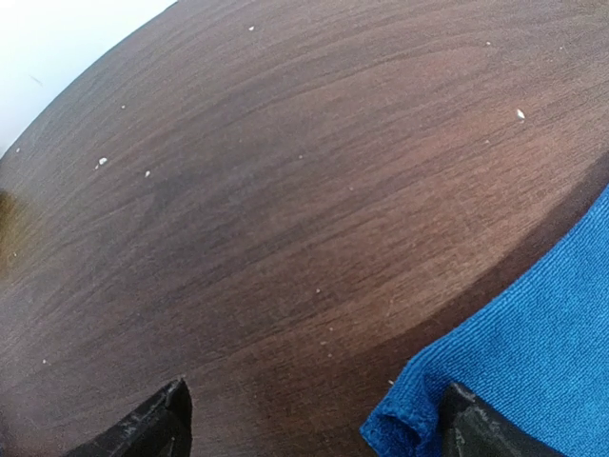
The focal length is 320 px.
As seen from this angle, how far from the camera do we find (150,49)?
0.724 feet

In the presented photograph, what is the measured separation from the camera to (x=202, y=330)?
12.9 centimetres

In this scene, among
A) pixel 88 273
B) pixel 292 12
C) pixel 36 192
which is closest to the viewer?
pixel 88 273

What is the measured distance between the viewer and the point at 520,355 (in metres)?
0.091

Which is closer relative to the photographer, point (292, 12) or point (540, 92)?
point (540, 92)

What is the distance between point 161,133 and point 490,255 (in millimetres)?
187

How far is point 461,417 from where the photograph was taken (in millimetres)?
76

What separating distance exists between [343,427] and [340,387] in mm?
16

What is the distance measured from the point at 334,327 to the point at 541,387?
0.268 ft

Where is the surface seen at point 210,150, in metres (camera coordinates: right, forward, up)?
(-0.053, 0.158, 0.046)

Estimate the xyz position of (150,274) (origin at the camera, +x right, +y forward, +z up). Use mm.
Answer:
(-80, 144, -18)

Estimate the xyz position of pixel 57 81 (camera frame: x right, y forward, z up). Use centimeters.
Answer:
(-28.5, 25.0, 17.5)

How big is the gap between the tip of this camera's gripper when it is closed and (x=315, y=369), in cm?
2.0

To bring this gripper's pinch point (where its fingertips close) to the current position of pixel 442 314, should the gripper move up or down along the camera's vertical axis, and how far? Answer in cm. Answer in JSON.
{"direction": "up", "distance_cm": 2.5}

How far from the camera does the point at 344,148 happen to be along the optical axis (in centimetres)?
13.9

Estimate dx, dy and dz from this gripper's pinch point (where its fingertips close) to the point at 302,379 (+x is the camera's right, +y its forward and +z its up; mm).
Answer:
(-5, 20, 0)

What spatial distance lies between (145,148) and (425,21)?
0.618 feet

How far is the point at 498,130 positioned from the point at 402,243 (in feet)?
0.231

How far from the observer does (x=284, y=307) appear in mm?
123

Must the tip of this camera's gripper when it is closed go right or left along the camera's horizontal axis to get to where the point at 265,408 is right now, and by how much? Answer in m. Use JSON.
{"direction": "left", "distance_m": 0.020}

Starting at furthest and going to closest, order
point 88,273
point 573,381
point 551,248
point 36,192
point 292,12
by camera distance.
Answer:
point 36,192, point 292,12, point 88,273, point 551,248, point 573,381

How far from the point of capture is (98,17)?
22.1 centimetres

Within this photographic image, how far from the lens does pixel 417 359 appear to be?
9.8cm

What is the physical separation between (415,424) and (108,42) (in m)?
0.397

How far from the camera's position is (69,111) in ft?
0.760

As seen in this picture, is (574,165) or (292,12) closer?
(574,165)
